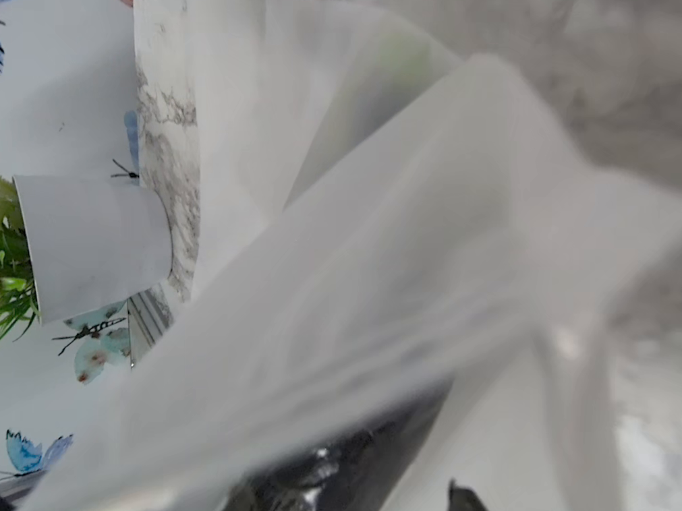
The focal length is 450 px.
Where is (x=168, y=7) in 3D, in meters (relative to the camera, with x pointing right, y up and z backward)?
(-0.136, 0.183, -0.360)

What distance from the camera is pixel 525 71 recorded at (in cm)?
14.2

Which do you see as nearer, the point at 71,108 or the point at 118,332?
the point at 71,108

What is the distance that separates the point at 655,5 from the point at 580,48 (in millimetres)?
19

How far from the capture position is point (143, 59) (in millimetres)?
424

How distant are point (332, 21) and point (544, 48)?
0.11 meters

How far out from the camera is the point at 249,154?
11.34 inches

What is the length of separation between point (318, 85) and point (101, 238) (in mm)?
268

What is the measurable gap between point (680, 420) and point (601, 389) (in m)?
0.02

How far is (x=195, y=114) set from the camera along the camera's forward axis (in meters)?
0.35

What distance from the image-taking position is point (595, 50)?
0.412 ft

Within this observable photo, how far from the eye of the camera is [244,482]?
112 mm

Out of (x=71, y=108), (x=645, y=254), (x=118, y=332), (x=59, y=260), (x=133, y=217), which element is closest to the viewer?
(x=645, y=254)

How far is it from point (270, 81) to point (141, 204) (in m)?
0.23

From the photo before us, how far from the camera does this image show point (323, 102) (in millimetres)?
222

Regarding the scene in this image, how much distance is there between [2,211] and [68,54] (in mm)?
191

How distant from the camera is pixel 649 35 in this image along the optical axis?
4.53 inches

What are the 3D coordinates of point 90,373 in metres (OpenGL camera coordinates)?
(-0.348, -0.153, -0.624)

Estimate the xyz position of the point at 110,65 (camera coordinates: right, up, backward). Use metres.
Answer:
(-0.252, 0.194, -0.496)

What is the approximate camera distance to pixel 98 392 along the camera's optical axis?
2.102ft

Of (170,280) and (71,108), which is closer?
(170,280)

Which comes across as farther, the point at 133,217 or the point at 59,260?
the point at 133,217

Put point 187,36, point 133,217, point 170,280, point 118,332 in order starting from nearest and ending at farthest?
point 187,36, point 133,217, point 170,280, point 118,332
